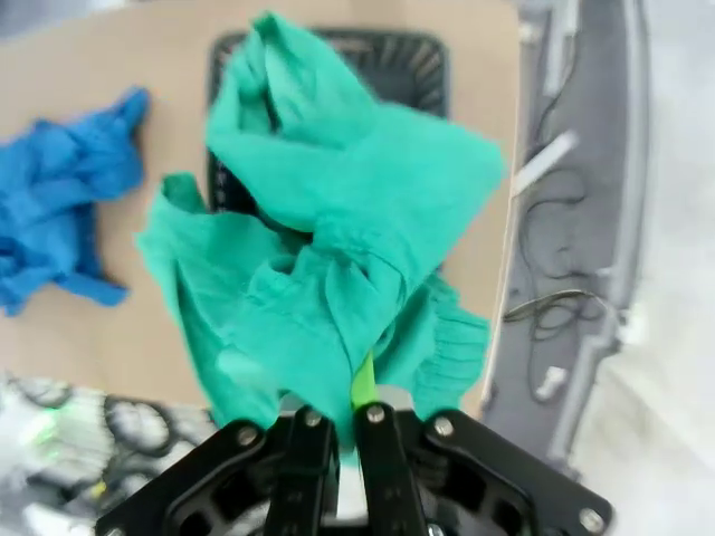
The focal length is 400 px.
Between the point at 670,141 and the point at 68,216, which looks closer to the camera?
the point at 68,216

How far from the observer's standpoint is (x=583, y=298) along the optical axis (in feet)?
4.899

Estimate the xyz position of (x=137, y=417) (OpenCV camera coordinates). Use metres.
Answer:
(-0.466, 0.294, 0.744)

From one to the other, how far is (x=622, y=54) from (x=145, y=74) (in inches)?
66.33

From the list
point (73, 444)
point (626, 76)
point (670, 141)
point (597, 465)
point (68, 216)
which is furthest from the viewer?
point (597, 465)

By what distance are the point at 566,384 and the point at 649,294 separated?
1.807 feet

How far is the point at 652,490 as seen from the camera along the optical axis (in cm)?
100.4

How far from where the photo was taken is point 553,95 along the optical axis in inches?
50.17

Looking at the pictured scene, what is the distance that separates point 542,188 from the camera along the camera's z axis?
1384 mm

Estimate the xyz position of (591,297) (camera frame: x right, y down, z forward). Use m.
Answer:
(0.969, 0.080, 1.496)

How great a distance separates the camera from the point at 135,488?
806 millimetres

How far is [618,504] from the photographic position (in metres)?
1.175

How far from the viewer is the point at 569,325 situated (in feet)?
5.007

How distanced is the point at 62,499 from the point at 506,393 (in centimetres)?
167.6

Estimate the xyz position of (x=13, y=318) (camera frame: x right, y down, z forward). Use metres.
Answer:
(-0.600, 0.071, 0.525)

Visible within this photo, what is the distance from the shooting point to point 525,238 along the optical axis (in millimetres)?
1439

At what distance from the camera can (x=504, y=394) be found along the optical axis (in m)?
1.620

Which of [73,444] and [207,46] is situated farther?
[73,444]

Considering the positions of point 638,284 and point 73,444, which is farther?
point 638,284

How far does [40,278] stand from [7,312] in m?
0.179

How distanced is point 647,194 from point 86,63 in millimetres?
1777

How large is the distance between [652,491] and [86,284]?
65.83 inches

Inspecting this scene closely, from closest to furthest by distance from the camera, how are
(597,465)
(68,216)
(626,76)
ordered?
(68,216), (626,76), (597,465)
